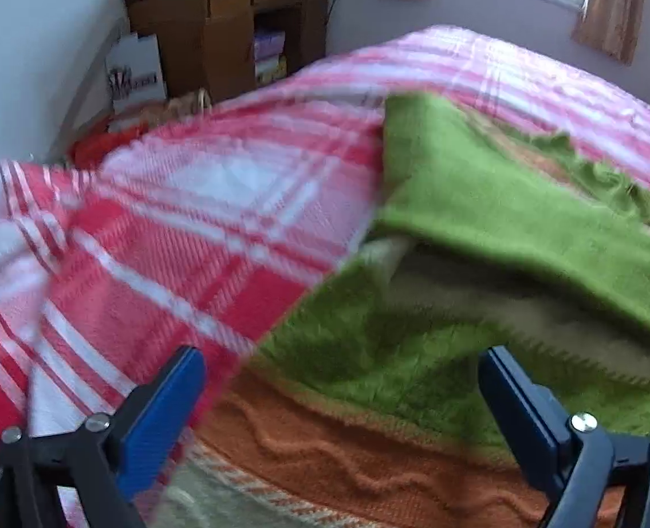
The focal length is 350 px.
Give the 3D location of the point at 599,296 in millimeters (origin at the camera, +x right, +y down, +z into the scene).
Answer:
(121, 16, 120)

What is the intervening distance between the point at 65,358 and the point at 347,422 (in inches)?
4.57

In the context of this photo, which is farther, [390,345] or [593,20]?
[593,20]

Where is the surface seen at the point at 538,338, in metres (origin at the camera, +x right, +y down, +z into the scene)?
(0.086, 0.031, 0.122)

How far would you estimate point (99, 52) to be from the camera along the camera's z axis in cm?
116.8

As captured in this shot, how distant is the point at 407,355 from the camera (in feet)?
0.375

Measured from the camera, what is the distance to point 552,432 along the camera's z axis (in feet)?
0.205

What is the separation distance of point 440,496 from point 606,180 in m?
0.301

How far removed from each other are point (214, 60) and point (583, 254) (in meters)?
1.525

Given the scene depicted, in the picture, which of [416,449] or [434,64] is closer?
[416,449]

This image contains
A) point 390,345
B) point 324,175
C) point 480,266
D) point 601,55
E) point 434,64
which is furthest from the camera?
point 601,55

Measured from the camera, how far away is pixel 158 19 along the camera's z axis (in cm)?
114.6

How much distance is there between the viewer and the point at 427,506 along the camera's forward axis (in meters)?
0.085

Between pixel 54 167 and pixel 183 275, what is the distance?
5.163 ft

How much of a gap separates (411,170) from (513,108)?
0.910 ft

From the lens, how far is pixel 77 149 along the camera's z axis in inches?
46.96

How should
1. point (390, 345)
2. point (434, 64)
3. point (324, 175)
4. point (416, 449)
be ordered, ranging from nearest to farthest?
point (416, 449) → point (390, 345) → point (324, 175) → point (434, 64)

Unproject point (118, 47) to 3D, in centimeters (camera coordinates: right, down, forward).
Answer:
(-97.2, -98.6, 118.5)

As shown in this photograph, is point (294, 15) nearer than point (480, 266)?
No

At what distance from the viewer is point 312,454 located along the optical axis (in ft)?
0.311

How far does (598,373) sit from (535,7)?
2.176 meters

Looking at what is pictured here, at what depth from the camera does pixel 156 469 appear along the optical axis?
7.5cm

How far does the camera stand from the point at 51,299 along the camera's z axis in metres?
0.126
